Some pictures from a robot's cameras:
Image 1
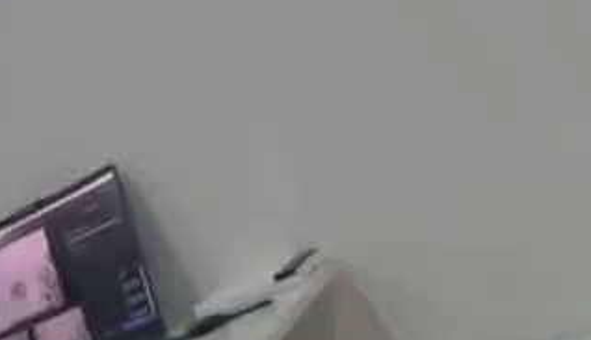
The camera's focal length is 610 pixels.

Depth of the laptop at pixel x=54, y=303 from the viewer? approximately 96.4 cm
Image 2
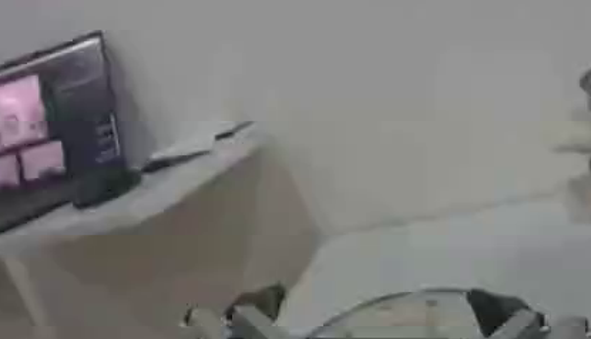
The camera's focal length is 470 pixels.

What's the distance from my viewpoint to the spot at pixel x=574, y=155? approximately 67.0 cm
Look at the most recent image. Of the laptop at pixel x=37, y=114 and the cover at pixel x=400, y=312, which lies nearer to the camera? the cover
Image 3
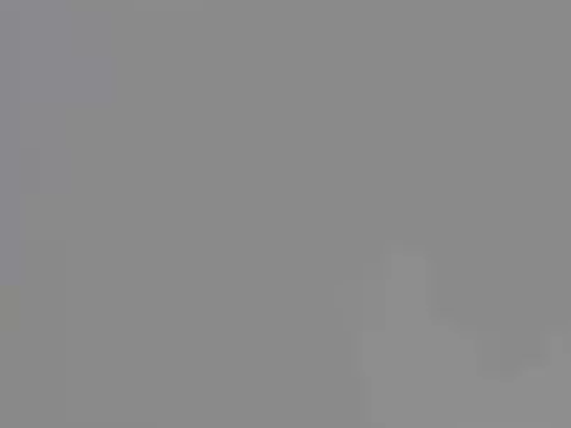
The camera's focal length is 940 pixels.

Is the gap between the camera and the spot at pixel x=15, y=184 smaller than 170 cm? yes
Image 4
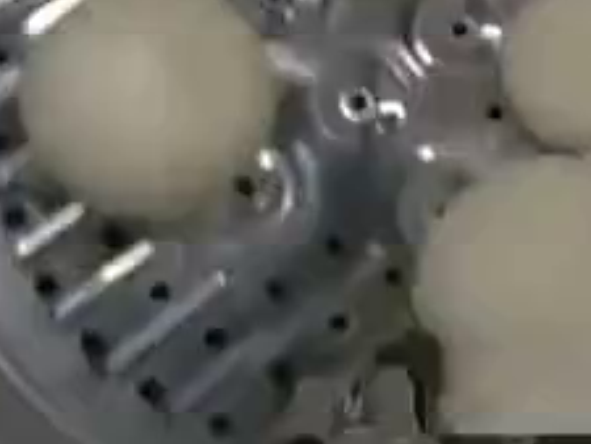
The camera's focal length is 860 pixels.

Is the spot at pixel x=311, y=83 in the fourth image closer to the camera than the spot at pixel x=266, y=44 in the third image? yes
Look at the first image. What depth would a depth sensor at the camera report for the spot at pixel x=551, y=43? approximately 67.3 cm
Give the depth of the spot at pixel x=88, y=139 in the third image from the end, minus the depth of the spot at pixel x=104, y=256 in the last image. 60.5 cm
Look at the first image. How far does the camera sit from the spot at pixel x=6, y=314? approximately 100.7 cm
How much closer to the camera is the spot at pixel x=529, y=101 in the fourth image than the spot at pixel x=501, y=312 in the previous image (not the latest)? 35.7 cm
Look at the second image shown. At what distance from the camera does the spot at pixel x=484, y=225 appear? approximately 67.1 cm
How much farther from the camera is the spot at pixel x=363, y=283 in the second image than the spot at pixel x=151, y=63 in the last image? 37.2 cm
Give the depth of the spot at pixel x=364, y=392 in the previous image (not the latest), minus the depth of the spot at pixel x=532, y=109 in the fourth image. 37.8 cm
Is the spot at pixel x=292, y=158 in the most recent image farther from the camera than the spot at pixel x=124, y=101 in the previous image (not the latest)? no
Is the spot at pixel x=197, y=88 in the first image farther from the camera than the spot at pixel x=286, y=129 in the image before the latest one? yes
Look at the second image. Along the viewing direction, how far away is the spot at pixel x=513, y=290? approximately 50.2 cm
